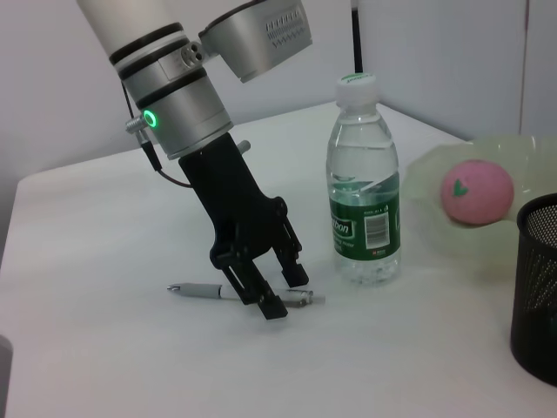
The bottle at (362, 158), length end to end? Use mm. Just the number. 179
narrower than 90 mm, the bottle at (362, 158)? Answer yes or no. Yes.
